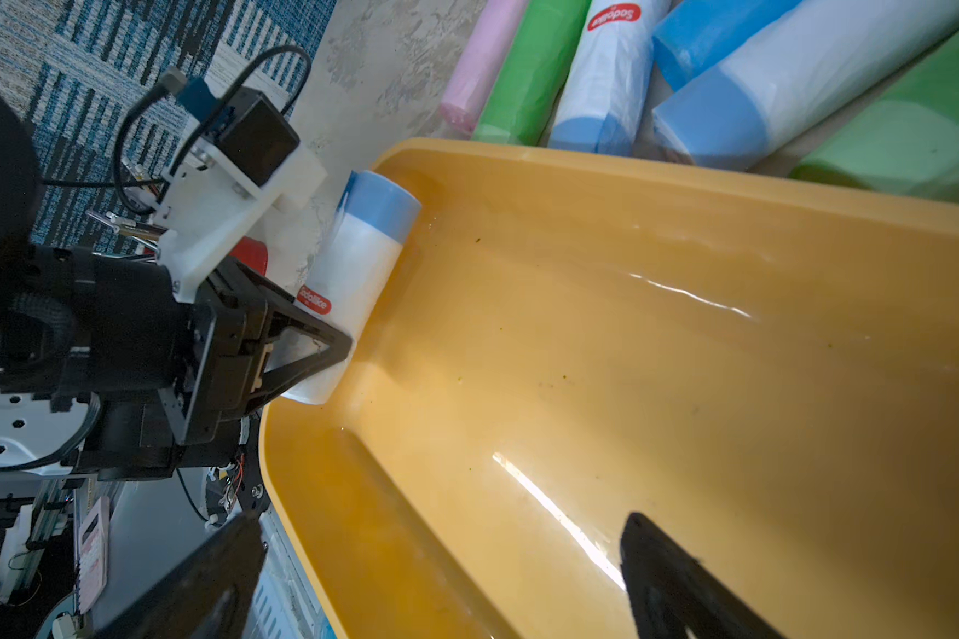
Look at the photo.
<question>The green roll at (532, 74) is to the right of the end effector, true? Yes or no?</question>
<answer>yes</answer>
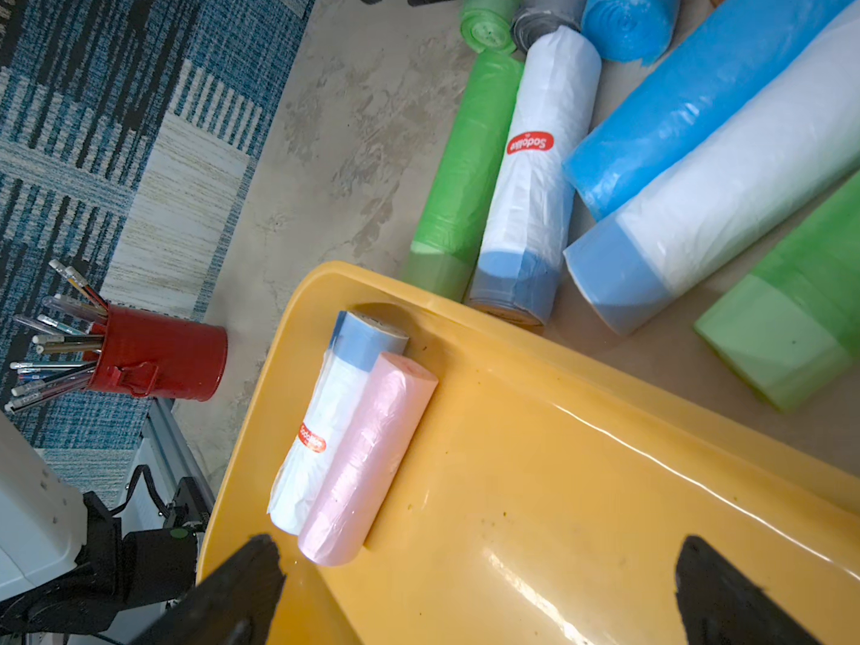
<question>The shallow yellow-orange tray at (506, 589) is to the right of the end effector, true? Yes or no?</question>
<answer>yes</answer>
